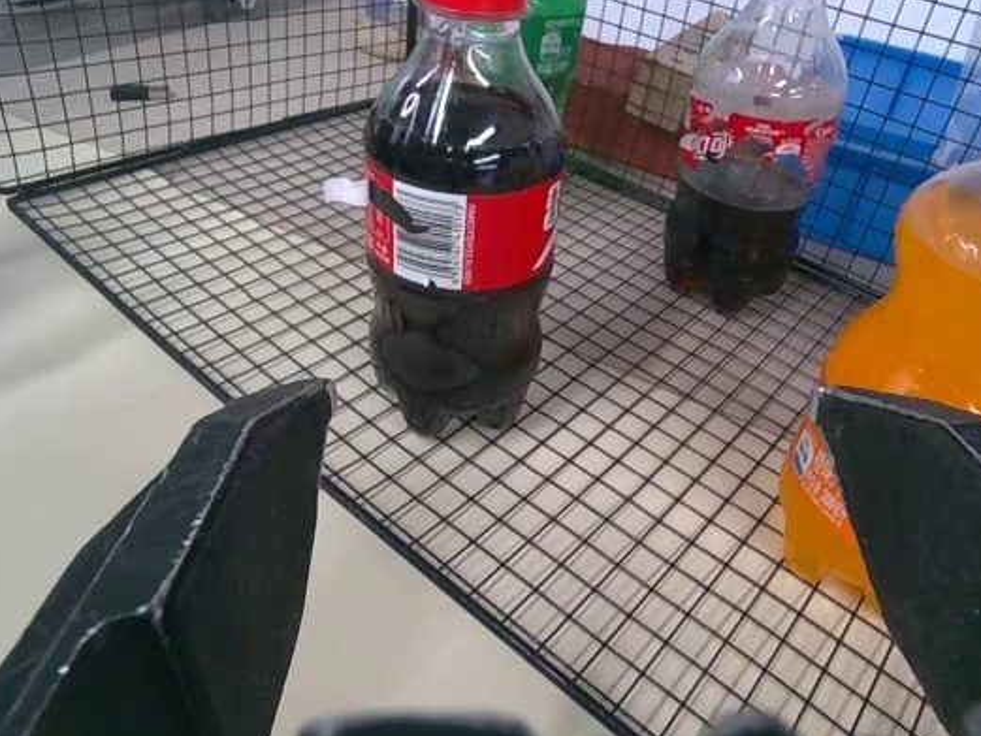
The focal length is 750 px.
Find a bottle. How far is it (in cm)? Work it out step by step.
Pixel: (767, 93)
Edges: (690, 102), (835, 132)
Span in the image = sqrt((835 - 690)**2 + (132 - 102)**2) = 148 px
Actual span ~ 6.0 cm
Depth = focal length * actual span / span in the image = 750 * 6.0 / 148 = 30.4 cm
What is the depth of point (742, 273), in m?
0.337
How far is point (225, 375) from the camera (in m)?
0.279
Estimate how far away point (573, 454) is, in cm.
27.0
